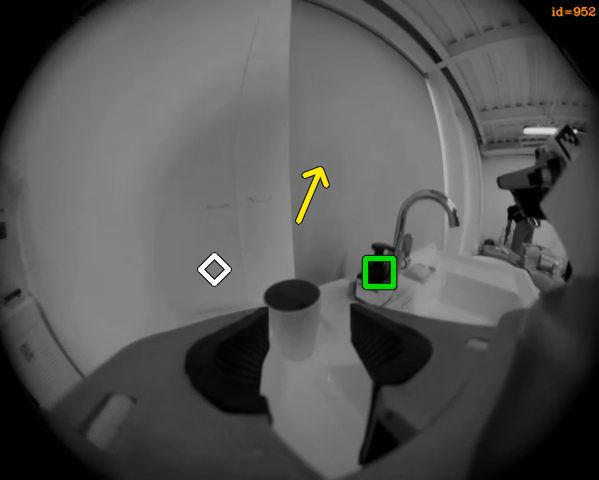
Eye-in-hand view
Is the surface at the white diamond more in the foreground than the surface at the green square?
yep
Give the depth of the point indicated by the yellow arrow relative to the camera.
around 43.9 centimeters
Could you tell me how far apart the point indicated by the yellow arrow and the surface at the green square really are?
around 36.1 centimeters
